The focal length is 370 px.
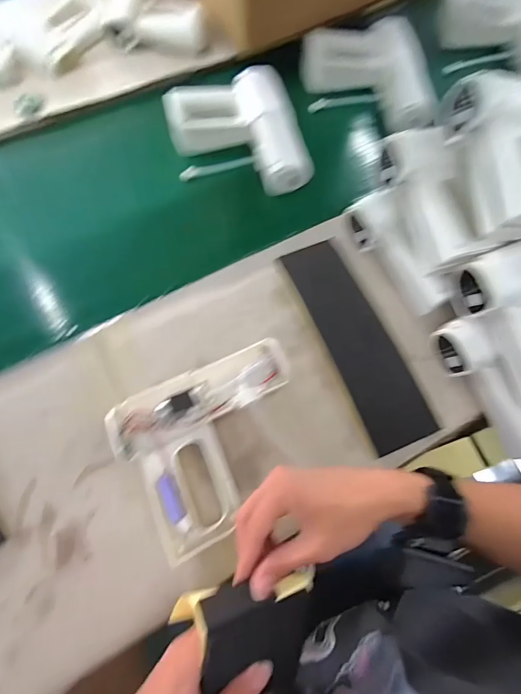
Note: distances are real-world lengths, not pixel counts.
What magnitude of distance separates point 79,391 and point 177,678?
310 mm

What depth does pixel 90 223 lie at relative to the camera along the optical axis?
0.671 metres

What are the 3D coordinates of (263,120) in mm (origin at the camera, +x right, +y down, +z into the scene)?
(4, -356, 594)

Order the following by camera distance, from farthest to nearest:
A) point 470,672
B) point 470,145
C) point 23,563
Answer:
point 470,145 → point 23,563 → point 470,672

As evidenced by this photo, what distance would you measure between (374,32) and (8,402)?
82.6cm

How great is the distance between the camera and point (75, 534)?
1.314ft

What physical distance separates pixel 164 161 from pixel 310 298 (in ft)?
1.274

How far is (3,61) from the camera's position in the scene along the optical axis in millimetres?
640

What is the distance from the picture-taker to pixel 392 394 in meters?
0.521

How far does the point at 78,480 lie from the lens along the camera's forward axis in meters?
0.421

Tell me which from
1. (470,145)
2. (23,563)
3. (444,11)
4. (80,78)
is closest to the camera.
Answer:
(23,563)

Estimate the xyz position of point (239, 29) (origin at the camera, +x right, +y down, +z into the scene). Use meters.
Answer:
(-0.037, -0.537, 0.643)

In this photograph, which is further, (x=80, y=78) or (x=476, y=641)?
(x=80, y=78)

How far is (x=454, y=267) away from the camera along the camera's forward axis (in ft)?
1.475

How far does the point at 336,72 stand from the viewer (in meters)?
0.658

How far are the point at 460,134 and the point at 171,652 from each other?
0.584 meters

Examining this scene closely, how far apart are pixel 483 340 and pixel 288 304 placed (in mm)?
241

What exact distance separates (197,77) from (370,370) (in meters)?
0.624

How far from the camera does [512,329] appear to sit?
421 millimetres

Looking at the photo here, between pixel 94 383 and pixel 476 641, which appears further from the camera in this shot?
pixel 94 383

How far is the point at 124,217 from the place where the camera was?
683 mm

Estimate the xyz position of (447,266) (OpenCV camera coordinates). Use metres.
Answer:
(0.221, -0.095, 0.451)
